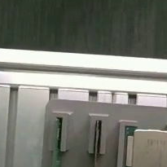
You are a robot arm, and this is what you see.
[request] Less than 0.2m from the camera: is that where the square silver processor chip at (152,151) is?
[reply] No.
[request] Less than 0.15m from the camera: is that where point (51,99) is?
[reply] No.
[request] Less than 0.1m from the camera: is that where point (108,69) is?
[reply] No.
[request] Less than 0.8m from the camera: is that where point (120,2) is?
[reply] No.
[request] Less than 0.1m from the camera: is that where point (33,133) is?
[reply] No.
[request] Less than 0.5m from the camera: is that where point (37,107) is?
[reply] Yes.
